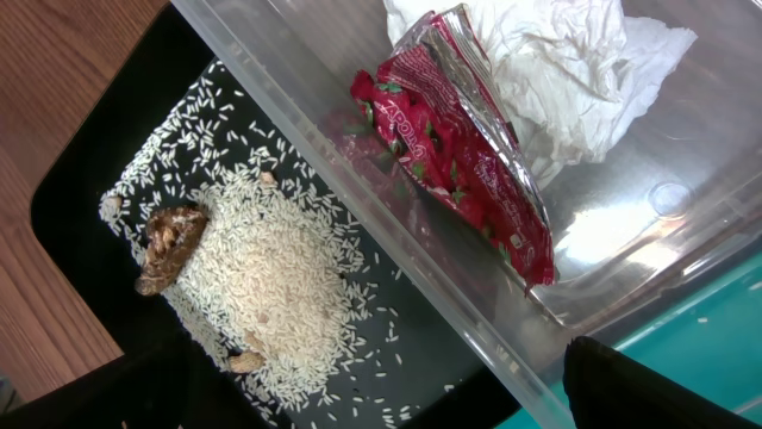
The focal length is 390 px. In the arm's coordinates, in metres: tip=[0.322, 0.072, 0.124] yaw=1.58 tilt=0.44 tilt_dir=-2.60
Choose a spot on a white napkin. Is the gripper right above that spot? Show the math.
White napkin: at (584, 60)
Spot straight below the gripper: (433, 259)
Offset right in the picture ≈ 0.066 m
Offset up in the picture ≈ 0.095 m
Picture right, in the arm's axes = (cos(yaw), sin(yaw)) = (cos(1.58), sin(1.58)) = (-0.009, 1.000)
Picture up, in the arm's axes = (-sin(yaw), cos(yaw)) = (-1.000, -0.009)
Move = offset right * picture right + offset up * picture up = 0.066 * (-0.009, 1.000) + 0.095 * (-1.000, -0.009) = (-0.096, 0.065) m
Goal = tip + move = (0.322, 0.072) + (-0.096, 0.065) = (0.226, 0.137) m
Length of the move = sqrt((-0.096)^2 + 0.065^2) = 0.116 m
Lined up (within 0.02 m)? 0.116 >= 0.02, so no
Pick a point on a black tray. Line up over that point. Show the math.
Black tray: at (170, 57)
Spot straight below the gripper: (433, 259)
Offset right in the picture ≈ -0.154 m
Offset up in the picture ≈ 0.114 m
Picture right, in the arm's axes = (cos(yaw), sin(yaw)) = (cos(1.58), sin(1.58)) = (-0.009, 1.000)
Picture up, in the arm's axes = (-sin(yaw), cos(yaw)) = (-1.000, -0.009)
Move = offset right * picture right + offset up * picture up = -0.154 * (-0.009, 1.000) + 0.114 * (-1.000, -0.009) = (-0.113, -0.155) m
Goal = tip + move = (0.322, 0.072) + (-0.113, -0.155) = (0.209, -0.083) m
Length of the move = sqrt((-0.113)^2 + (-0.155)^2) = 0.192 m
Already lined up (within 0.02 m)? 0.192 >= 0.02, so no
